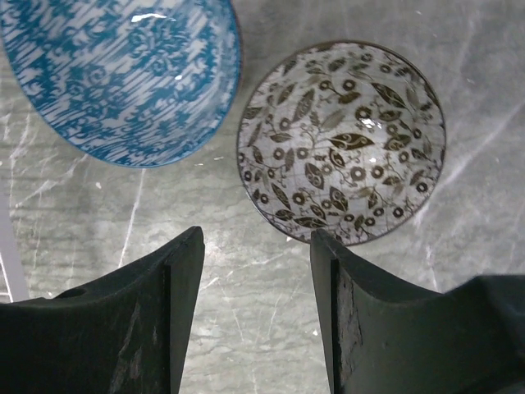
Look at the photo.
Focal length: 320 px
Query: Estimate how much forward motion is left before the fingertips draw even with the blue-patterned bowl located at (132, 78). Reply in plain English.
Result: About 10.3 cm, forward only.
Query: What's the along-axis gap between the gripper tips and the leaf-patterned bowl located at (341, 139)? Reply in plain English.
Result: 9.3 cm from the fingertips.
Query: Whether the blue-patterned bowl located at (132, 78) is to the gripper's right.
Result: No
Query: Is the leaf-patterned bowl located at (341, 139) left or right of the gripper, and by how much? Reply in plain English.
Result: Best guess: 5.4 cm to the right.
